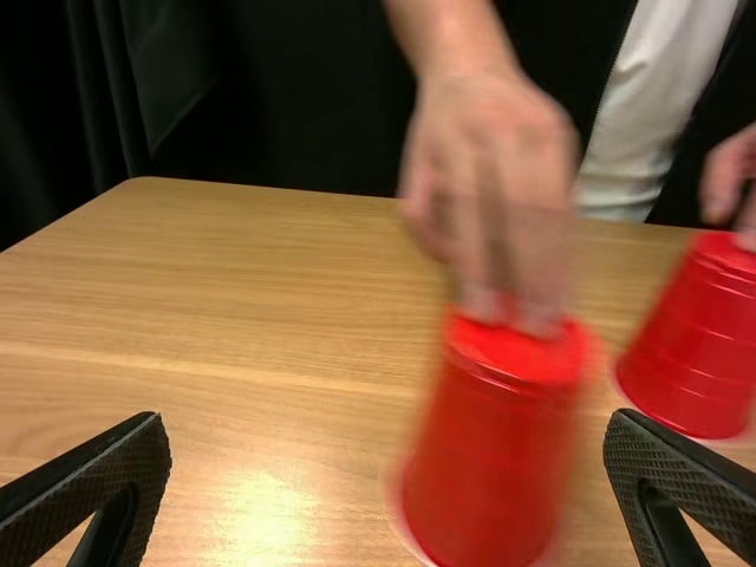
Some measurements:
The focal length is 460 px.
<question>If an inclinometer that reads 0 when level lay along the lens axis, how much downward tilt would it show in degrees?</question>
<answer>Approximately 32°</answer>
